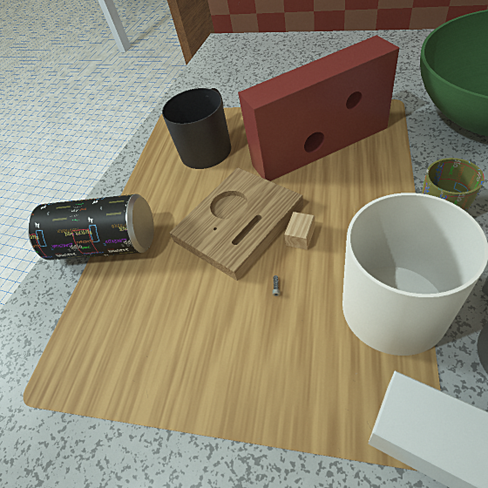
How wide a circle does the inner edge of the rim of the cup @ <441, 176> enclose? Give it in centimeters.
4.6
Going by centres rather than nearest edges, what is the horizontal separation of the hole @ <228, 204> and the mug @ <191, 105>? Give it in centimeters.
13.2
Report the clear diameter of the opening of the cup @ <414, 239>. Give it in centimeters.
8.8
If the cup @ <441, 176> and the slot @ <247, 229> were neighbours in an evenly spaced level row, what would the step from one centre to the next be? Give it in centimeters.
20.9
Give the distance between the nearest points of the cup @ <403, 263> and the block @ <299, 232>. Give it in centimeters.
5.7
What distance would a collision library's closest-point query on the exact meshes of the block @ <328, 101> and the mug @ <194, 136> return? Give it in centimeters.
4.0
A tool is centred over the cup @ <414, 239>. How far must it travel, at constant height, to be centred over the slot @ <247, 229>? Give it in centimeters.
16.5
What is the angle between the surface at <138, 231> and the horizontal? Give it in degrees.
90
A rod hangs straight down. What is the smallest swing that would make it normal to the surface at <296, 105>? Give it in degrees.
90
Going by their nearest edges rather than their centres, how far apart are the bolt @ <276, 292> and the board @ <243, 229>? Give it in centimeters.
3.0
